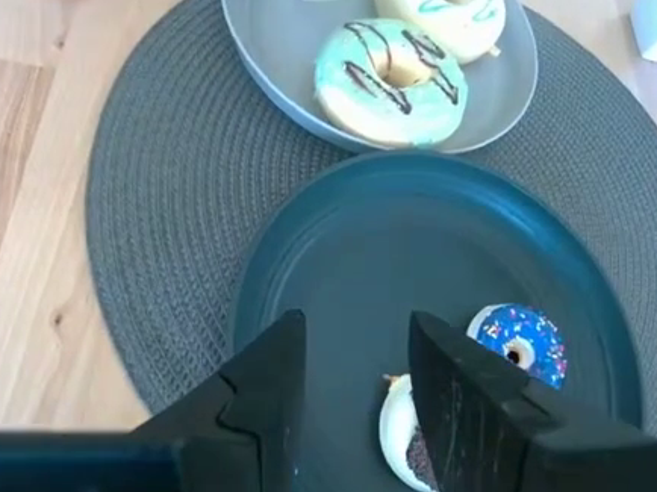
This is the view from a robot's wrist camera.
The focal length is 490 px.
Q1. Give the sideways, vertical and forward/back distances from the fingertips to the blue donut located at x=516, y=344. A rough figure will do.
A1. Move the gripper 0.08 m to the right, 0.06 m down and 0.10 m forward.

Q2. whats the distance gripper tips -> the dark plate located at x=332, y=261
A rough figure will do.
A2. It measures 0.13 m.

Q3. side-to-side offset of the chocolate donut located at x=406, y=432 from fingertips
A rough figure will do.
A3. From here, 0.03 m to the right.

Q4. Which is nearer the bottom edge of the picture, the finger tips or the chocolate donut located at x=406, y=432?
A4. The chocolate donut located at x=406, y=432 is closer to the bottom edge than the finger tips.

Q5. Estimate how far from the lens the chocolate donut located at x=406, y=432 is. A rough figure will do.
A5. It's about 0.20 m away.

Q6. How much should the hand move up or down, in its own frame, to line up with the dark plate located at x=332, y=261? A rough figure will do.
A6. In the gripper's frame, the vertical correction needed to align with the dark plate located at x=332, y=261 is 0.03 m down.

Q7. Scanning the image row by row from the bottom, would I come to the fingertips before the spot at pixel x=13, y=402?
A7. No.

